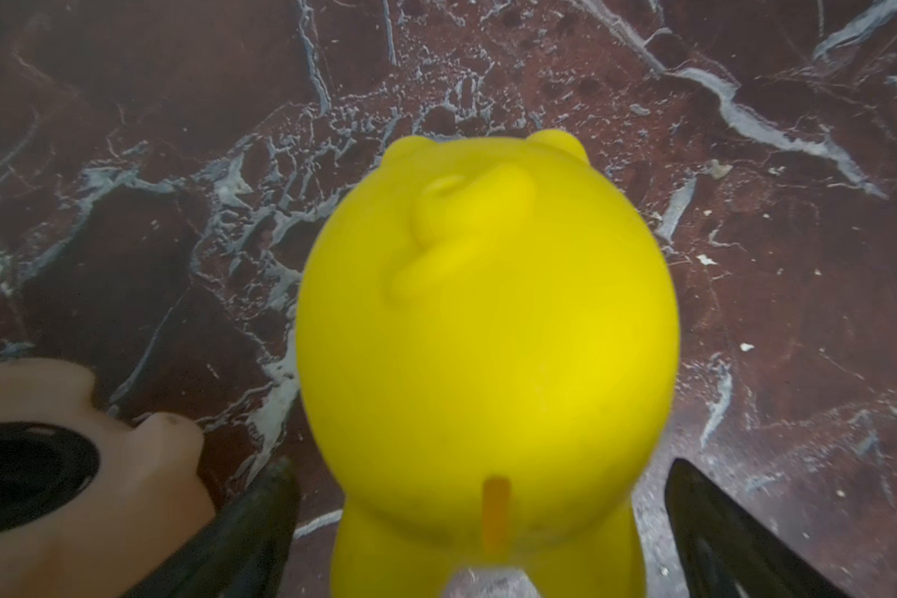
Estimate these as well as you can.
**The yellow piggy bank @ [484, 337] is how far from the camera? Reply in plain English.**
Maybe 6.2 centimetres.

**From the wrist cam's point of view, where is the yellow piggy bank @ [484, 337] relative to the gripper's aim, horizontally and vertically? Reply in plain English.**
You'd go 0.1 centimetres to the right and 5.0 centimetres up.

